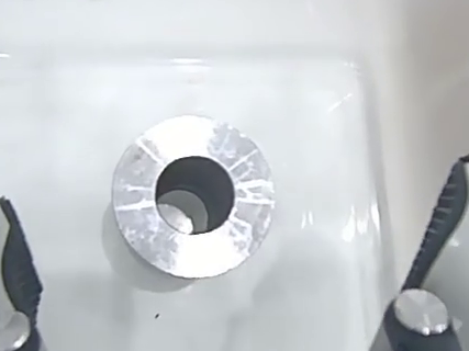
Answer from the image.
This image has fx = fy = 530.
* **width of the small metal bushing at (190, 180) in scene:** 3.7 centimetres
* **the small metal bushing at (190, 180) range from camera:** 13.4 centimetres
